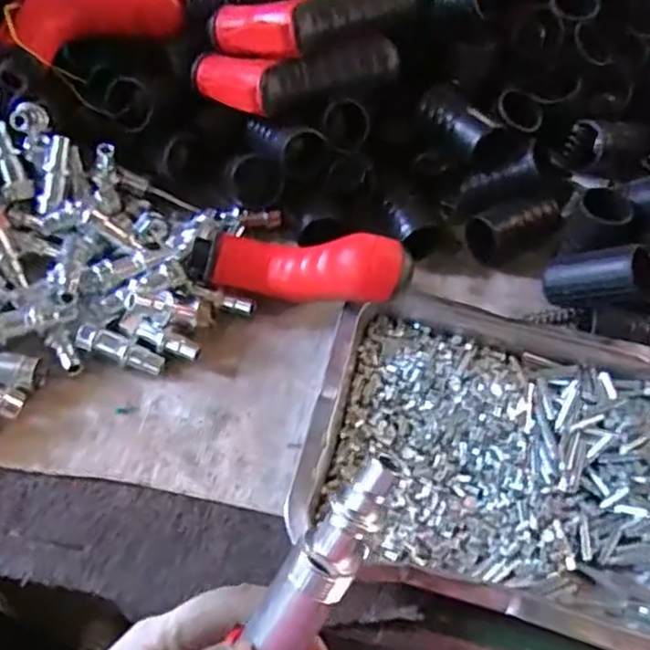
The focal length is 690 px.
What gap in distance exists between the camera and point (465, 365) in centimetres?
41.8

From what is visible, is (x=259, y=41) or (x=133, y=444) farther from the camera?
(x=259, y=41)

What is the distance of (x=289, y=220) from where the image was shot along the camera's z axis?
492mm

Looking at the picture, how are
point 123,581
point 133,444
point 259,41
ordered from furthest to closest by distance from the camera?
point 259,41 > point 133,444 > point 123,581

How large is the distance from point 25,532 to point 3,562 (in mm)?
21

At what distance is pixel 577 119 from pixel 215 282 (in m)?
0.286

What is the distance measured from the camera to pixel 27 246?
45.5 cm

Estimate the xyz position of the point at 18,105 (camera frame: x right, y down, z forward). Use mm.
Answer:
(-206, -148, 466)

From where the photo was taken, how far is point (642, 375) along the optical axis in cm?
43.0

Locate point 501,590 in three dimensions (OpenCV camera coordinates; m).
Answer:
(0.085, 0.127, 0.331)

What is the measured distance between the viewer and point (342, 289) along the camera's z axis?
1.266 ft

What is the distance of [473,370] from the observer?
1.366 ft

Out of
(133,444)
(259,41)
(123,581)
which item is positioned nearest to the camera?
(123,581)

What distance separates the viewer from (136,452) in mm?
390

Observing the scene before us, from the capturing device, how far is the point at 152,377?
1.372ft

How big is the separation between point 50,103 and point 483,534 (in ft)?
1.290

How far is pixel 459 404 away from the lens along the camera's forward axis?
1.330ft

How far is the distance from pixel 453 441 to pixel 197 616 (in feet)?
0.588

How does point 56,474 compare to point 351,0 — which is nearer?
point 56,474

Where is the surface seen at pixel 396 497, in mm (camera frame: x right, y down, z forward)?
(38, 92, 371)

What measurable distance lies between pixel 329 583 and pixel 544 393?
0.214 metres

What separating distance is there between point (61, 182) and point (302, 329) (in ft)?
0.626
